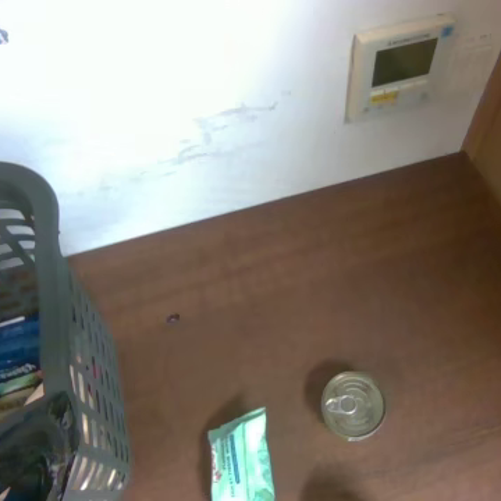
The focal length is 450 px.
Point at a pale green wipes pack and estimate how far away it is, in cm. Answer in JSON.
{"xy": [240, 452], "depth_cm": 48.6}
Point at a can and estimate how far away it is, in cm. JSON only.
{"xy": [351, 394], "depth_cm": 52.9}
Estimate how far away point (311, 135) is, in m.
0.616
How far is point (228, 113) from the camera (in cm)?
53.9
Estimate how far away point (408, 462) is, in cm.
52.1
